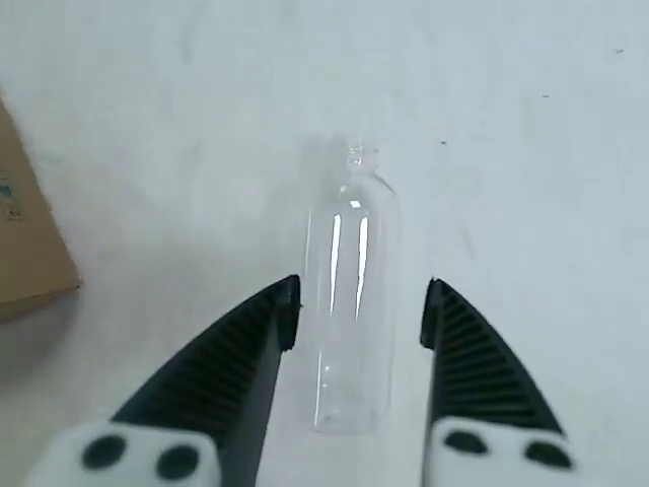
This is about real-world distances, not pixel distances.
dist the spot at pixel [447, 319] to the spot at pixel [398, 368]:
10.6 cm
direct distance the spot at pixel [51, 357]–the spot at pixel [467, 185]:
21.6 cm
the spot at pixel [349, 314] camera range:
21.4 cm
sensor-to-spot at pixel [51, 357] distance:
22.6 cm
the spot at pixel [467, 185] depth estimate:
20.8 cm
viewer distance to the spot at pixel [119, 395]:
22.5 cm
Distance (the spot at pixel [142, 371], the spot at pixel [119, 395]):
1.7 cm
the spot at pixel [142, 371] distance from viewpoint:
22.3 cm
